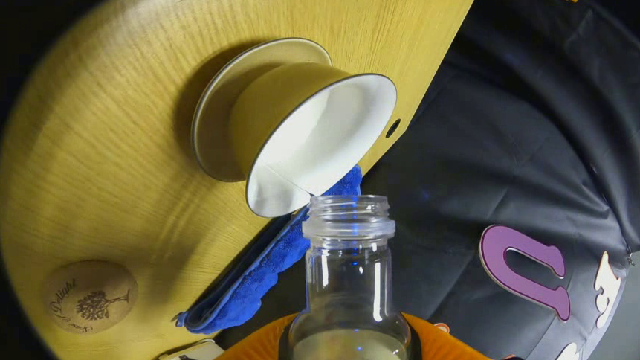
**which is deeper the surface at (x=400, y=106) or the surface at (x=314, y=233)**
surface at (x=400, y=106)

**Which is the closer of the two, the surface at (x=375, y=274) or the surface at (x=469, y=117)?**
surface at (x=375, y=274)

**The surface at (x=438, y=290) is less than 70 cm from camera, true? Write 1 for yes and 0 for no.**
1

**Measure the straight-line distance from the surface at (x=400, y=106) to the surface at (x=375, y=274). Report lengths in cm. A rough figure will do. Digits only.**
42

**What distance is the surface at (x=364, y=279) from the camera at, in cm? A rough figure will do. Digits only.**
9

